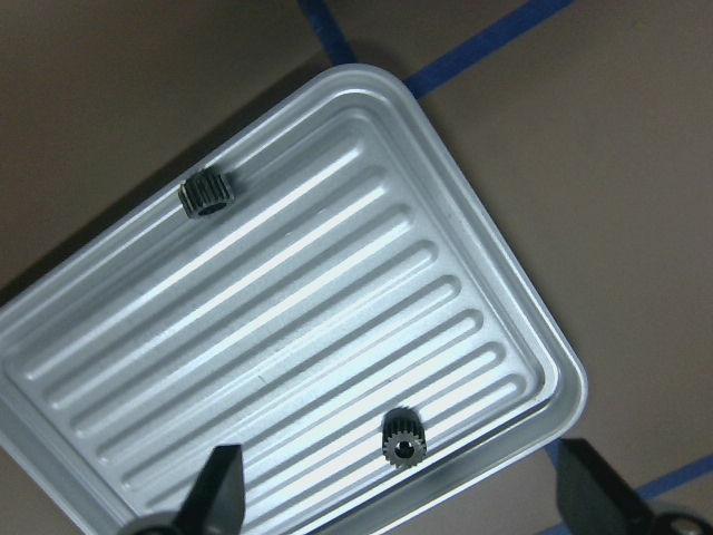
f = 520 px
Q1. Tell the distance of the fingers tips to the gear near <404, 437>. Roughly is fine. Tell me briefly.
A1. The straight-line distance between the gripper tips and the gear near <404, 437> is 4 inches.

